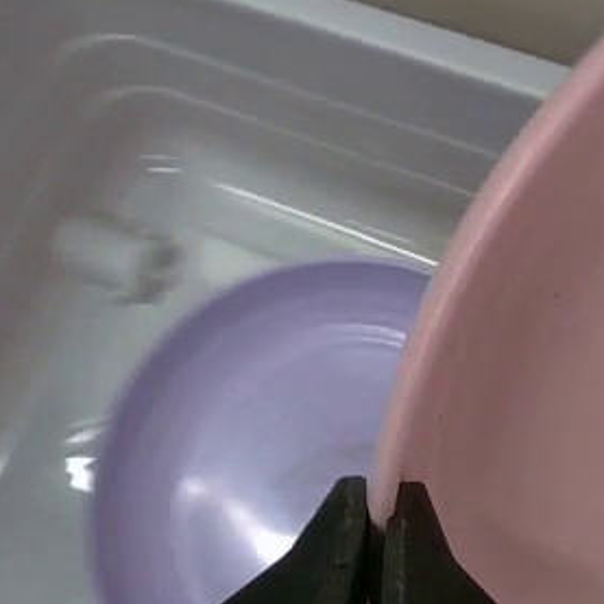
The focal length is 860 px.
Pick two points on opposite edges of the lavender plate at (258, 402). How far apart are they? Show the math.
Real span ≈ 17.0 cm
Opposite edges: (94, 568), (411, 268)
Span in the image = √((411 - 94)² + (568 - 268)²) = 436 px
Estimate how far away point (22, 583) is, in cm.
36.6
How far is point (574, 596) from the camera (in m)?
0.176
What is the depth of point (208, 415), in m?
0.372
